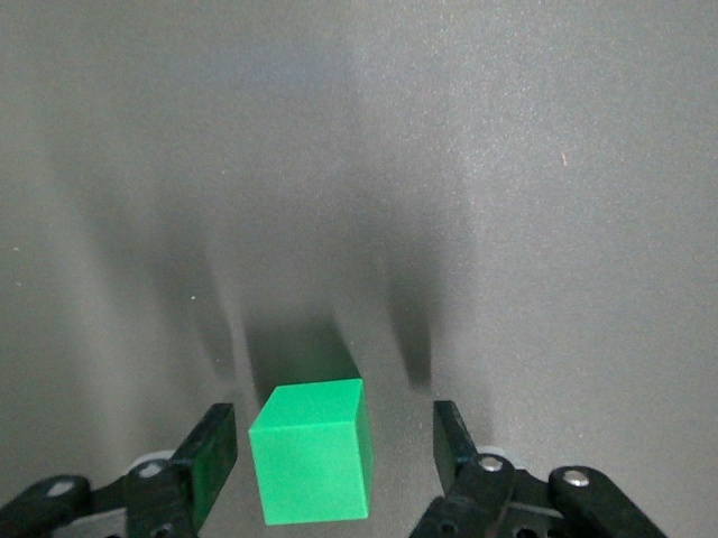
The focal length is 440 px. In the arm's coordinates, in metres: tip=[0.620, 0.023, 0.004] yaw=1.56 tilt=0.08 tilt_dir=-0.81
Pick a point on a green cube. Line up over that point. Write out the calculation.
Green cube: pixel (310, 437)
Spot straight below the gripper: (335, 438)
Offset right in the picture ≈ -0.004 m
Offset up in the picture ≈ 0.014 m
Picture right, in the arm's axes = (cos(yaw), sin(yaw)) = (cos(1.56), sin(1.56)) = (0.011, 1.000)
Picture up, in the arm's axes = (-sin(yaw), cos(yaw)) = (-1.000, 0.011)
Move = offset right × picture right + offset up × picture up = -0.004 × (0.011, 1.000) + 0.014 × (-1.000, 0.011) = (-0.014, -0.004) m
Goal = tip + move = (0.620, 0.023) + (-0.014, -0.004) = (0.606, 0.019) m
Distance to move = √((-0.014)² + (-0.004)²) = 0.015 m
Lined up before moving (within 0.02 m)? 0.015 < 0.02, so yes
